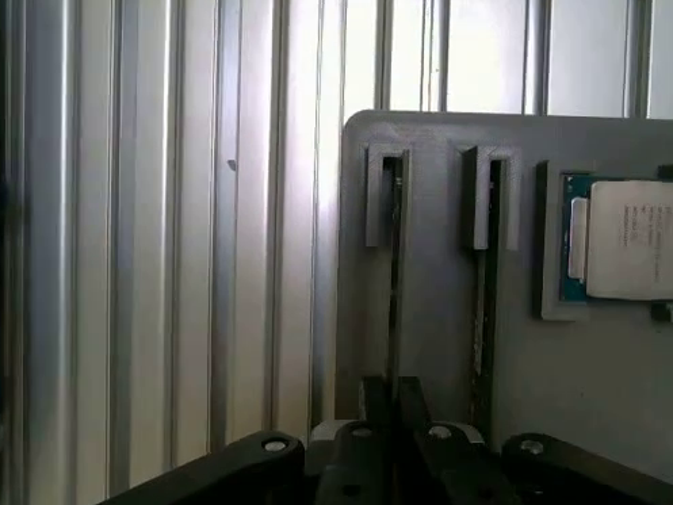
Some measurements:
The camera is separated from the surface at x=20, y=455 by 21.6 centimetres.
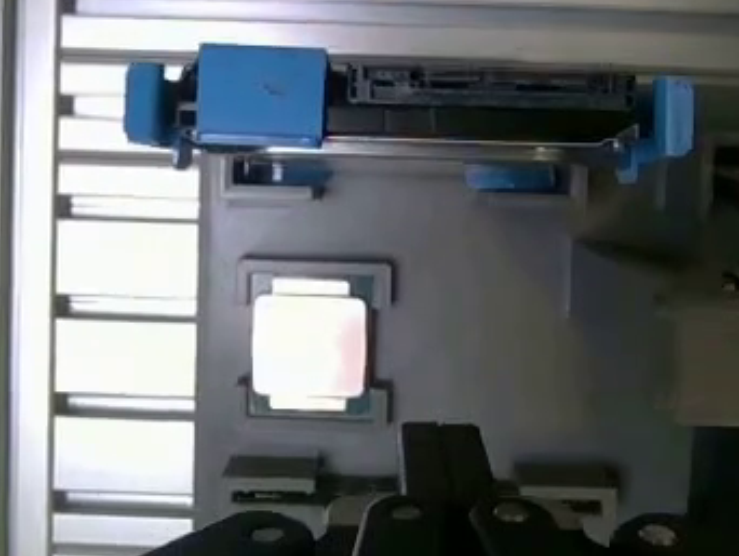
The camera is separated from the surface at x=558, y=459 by 33.6 centimetres.
